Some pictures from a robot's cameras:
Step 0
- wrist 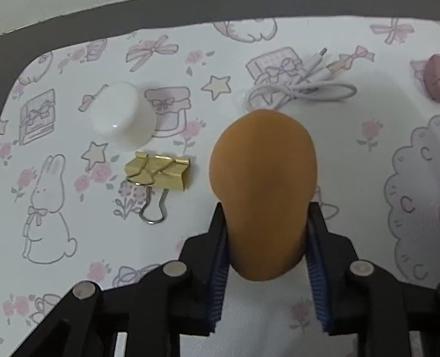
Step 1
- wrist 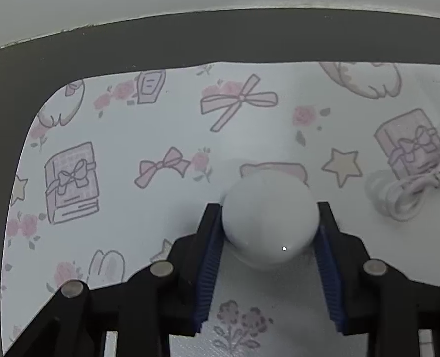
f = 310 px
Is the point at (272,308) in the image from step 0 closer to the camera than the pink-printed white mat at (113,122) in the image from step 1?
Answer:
Yes
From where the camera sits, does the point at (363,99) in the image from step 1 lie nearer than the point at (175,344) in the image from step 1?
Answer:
No
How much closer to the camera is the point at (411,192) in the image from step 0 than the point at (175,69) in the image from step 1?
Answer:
2.2 centimeters
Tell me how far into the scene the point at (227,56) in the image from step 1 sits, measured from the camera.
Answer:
16.2 centimeters
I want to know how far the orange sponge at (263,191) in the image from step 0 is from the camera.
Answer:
10.9 centimeters
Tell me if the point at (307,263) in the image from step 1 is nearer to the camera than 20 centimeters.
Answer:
Yes
